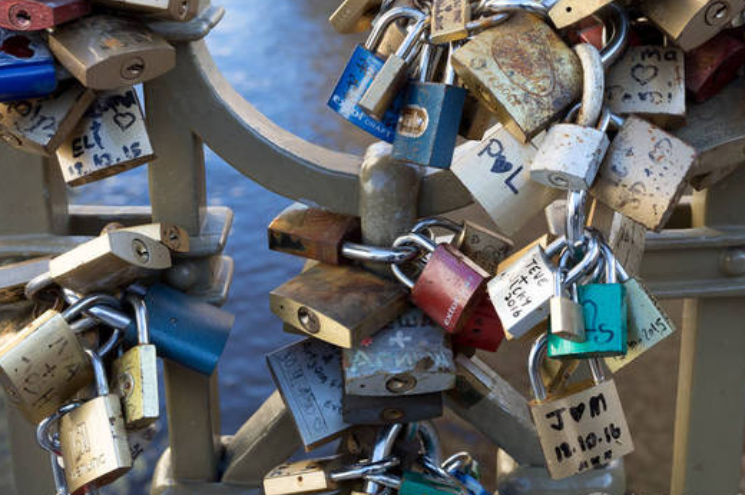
Measured from the camera, the red padlock at 444,282 is 81.3 centimeters away.
In real life, the brass padlock at 95,435 is about 6.6 centimeters long.
The span of the padlock at 578,421 from edge to edge is 4.6 centimeters.
The brass padlock at 95,435 is roughly 3.6 centimeters across.
Relative to the camera, the gold padlock at 520,73 sits at a depth of 76.8 centimeters.
At its longest, the padlock at 578,421 measures roughly 7.1 centimeters.
